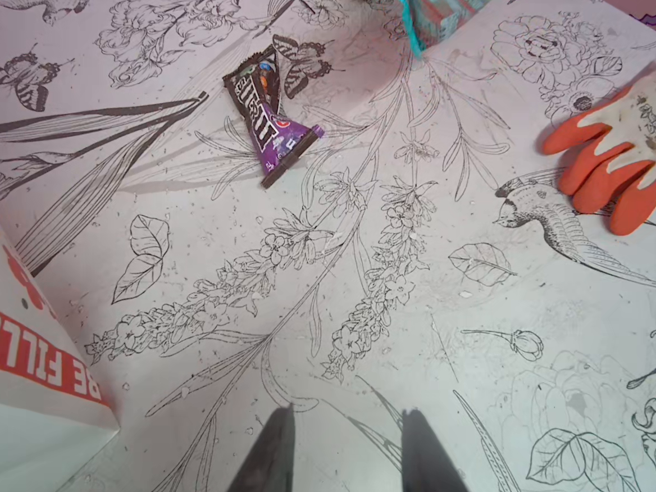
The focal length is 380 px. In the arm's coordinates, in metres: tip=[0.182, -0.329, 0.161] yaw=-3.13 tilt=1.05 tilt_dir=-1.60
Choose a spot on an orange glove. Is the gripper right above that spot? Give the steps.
Orange glove: at (654, 131)
Where the gripper would land: (332, 457)
Error right in the picture ≈ 0.279 m
Error up in the picture ≈ 0.232 m
Picture right, in the arm's axes = (cos(yaw), sin(yaw)) = (cos(-3.13), sin(-3.13)) = (-1.000, -0.012)
Picture up, in the arm's axes = (-sin(yaw), cos(yaw)) = (0.012, -1.000)
Move = error right × picture right + error up × picture up = 0.279 × (-1.000, -0.012) + 0.232 × (0.012, -1.000) = (-0.276, -0.235) m
New position = tip + move = (0.182, -0.329) + (-0.276, -0.235) = (-0.094, -0.564) m
Distance to move = √((-0.276)² + (-0.235)²) = 0.362 m
Lined up (within 0.02 m)? 0.362 ≥ 0.02, so no
